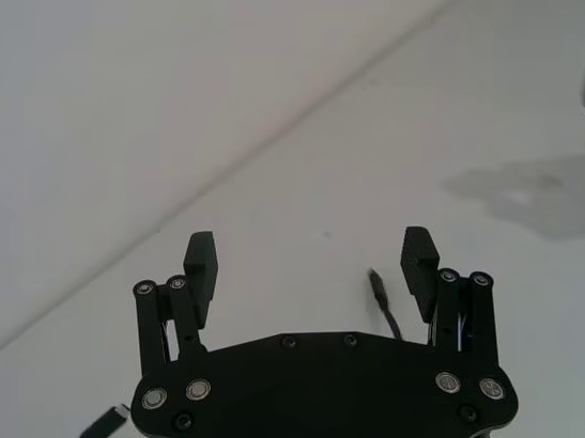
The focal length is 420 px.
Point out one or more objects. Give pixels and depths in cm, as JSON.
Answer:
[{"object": "plug", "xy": [375, 282], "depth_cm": 36.0}]

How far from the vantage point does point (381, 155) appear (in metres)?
0.491

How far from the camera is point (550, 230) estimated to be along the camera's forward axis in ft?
1.102

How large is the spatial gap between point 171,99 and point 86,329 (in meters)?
0.272

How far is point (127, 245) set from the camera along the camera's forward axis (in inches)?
19.71

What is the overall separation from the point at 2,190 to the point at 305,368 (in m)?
0.393

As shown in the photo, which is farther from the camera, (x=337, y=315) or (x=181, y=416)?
(x=337, y=315)

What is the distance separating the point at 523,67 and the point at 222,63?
382 mm

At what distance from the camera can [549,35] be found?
0.571 m

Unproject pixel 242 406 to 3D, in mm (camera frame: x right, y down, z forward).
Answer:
(-12, 46, 104)

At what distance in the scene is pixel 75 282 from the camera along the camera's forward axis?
469mm

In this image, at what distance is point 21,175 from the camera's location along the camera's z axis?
39.6cm

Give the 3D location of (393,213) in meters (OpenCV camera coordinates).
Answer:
(0.099, -0.006, 0.413)

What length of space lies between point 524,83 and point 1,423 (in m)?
0.664

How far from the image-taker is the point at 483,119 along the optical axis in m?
0.476

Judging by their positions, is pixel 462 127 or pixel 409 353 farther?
pixel 462 127

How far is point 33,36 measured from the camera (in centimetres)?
37.3

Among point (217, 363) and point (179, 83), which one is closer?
point (217, 363)
